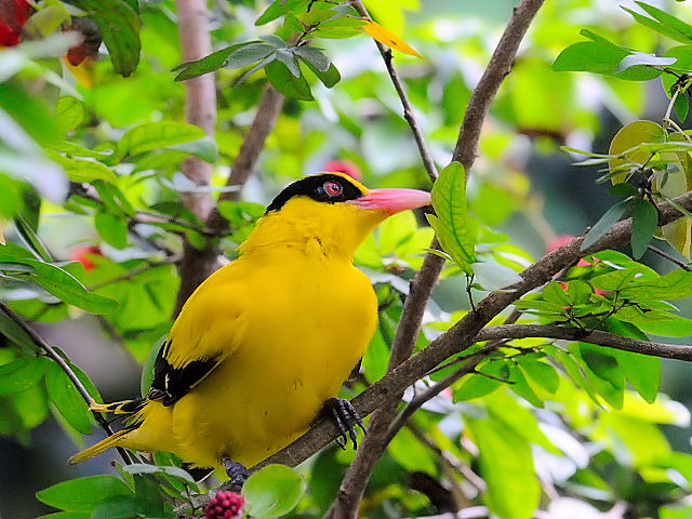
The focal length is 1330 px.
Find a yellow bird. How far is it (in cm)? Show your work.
Pixel: (267, 332)
Edge pixels: (176, 452), (377, 189)
Size in the image = √((377 − 176)² + (452 − 189)²) = 331 px
True size ≈ 12.8 cm
Depth = focal length × true size ÷ size in the image = 1330 × 12.8 ÷ 331 = 51.4 cm
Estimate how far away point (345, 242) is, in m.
0.55
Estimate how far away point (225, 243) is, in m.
0.61
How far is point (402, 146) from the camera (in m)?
0.73
